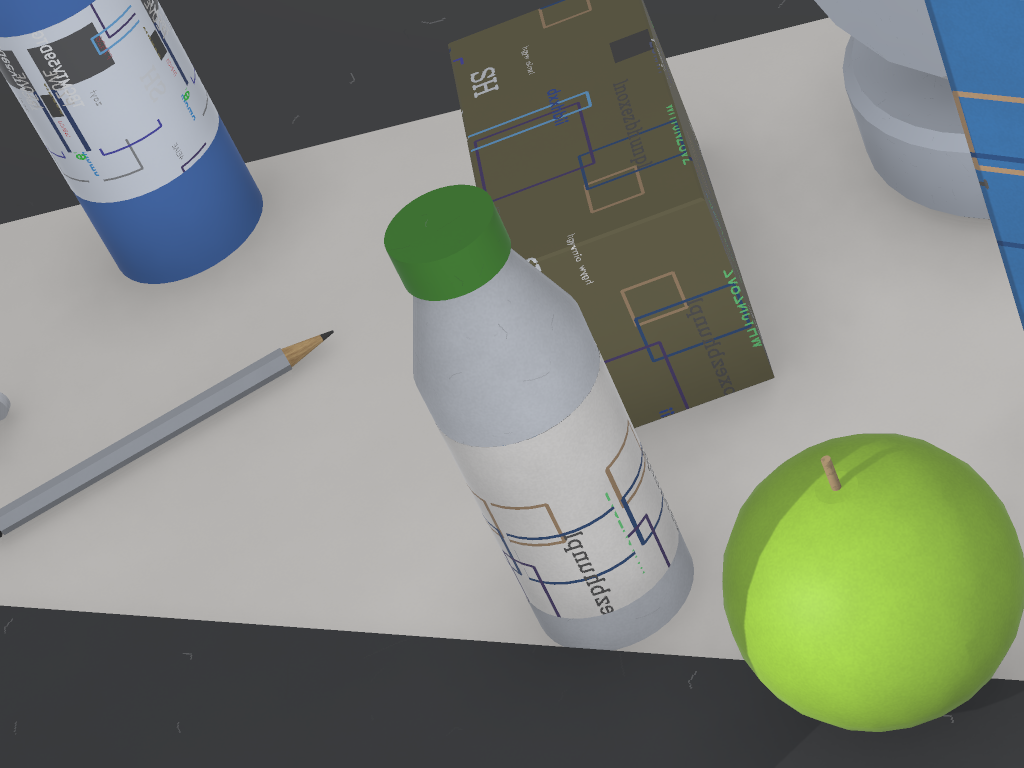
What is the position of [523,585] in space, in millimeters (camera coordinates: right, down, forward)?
(3, 57, 716)

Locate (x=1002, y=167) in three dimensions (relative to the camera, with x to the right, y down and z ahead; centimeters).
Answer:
(12.1, -5.3, 62.4)

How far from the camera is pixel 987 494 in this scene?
2.087 ft

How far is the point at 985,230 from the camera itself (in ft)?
2.601

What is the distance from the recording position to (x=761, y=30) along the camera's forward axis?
1.094 metres

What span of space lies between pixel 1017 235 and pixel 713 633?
147 mm

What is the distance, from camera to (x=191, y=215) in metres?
0.913

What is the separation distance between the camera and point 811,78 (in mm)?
882

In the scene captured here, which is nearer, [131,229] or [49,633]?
[49,633]

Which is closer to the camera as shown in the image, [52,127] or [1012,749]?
[1012,749]

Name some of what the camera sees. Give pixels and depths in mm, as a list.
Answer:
- bottle [536,427]: 663 mm

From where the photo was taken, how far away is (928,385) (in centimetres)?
75.2

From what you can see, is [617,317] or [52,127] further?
[52,127]

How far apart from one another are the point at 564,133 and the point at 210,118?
18.4 centimetres

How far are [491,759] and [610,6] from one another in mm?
258

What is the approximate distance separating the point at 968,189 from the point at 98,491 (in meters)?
0.304

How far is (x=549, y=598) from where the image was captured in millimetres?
709

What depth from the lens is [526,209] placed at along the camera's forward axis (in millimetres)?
757
